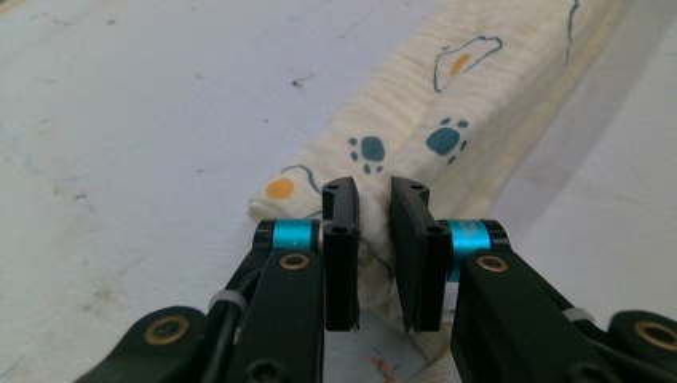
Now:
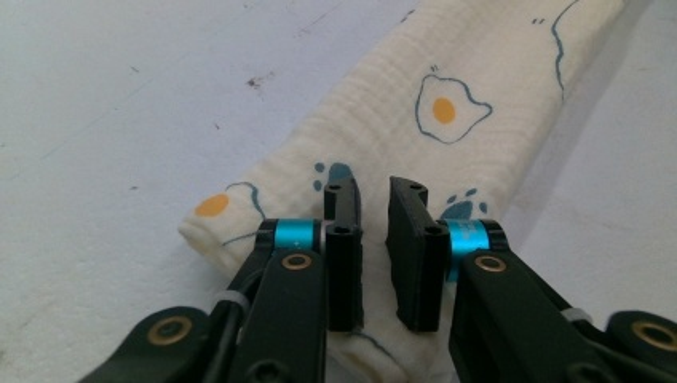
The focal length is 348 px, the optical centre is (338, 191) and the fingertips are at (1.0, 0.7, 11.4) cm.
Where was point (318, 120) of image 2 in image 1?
[348, 107]
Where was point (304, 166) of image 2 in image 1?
[340, 142]
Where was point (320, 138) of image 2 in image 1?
[351, 119]
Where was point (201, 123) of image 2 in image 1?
[254, 118]
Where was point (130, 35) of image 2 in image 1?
[195, 49]
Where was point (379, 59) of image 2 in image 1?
[395, 56]
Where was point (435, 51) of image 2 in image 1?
[444, 37]
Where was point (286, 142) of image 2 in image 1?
[323, 129]
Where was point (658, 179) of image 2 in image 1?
[676, 156]
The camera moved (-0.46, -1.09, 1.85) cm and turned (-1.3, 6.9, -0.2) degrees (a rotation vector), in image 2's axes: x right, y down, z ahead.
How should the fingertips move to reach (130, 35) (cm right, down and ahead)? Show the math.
In image 1: (195, 49)
Lens distortion: small
Without the rotation = (195, 49) rotated by (1.3, -6.9, 0.2) degrees = (142, 30)
Parallax in x = 142 - 130 = 12 px
Pixels from centre = 142 - 338 = -196 px
Depth = (focal length · move right - pixels from centre · move ahead) / parallax = (348 · (-0.46) - (-196) · 1.85) / 12 = (-160.08 - (-362.6)) / 12 = 202.52 / 12 = 16.9 cm
Right of the camera ≈ -10.3 cm
Down from the camera ≈ -7.7 cm
From the fingertips = (right, down, depth) - fingertips = (-10.3, -7.7, 16.9) - (1.0, 0.7, 11.4) = (-11.3, -8.4, 5.5) cm
If I closed now, would that point be between the fingertips? no
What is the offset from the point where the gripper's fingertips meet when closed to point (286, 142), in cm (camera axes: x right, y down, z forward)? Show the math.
In image 1: (323, 129)
Lens distortion: small
Without the rotation = (323, 129) rotated by (1.3, -6.9, 0.2) degrees = (281, 120)
Parallax in y = 120 - 142 = -22 px
Pixels from centre = 120 - 191 = -71 px
Depth = (focal length · move down - pixels from centre · move ahead) / parallax = (348 · (-1.09) - (-71) · 1.85) / (-22) = (-379.32 - (-131.35)) / (-22) = -247.97 / (-22) = 11.3 cm
Right of the camera = (x - centre x) · depth / focal length = (286 - 338) · 11.3 / 348 = -1.7 cm
Down from the camera = (y - centre y) · depth / focal length = (142 - 191) · 11.3 / 348 = -1.6 cm
From the fingertips = (right, down, depth) - fingertips = (-1.7, -1.6, 11.3) - (1.0, 0.7, 11.4) = (-2.7, -2.3, -0.1) cm
If I closed now, would that point be between the fingertips? no
